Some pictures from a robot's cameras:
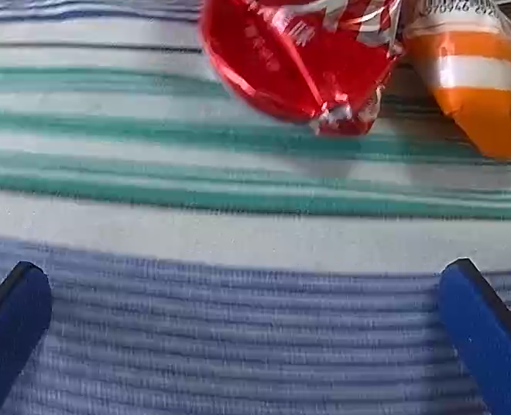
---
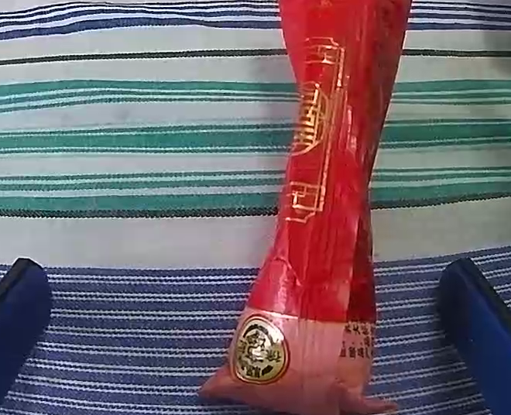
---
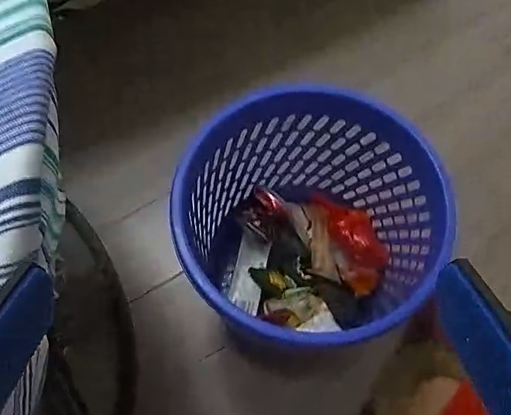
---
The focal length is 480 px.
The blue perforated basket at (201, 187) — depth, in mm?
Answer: 470 millimetres
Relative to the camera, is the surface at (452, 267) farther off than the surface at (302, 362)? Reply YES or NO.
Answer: NO
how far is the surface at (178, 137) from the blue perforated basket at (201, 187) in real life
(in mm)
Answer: 278 millimetres
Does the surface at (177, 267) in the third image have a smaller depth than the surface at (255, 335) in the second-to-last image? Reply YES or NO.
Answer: NO
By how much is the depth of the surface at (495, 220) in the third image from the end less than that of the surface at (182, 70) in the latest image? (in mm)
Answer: 656 millimetres
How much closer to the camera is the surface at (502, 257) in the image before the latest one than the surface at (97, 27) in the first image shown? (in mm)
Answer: 38 millimetres
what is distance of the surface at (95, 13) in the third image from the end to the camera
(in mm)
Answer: 163 millimetres
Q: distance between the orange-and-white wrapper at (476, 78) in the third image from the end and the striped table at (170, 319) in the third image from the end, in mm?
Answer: 99 millimetres
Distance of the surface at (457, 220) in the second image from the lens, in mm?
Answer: 127 millimetres
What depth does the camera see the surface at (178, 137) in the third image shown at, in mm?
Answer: 725 millimetres
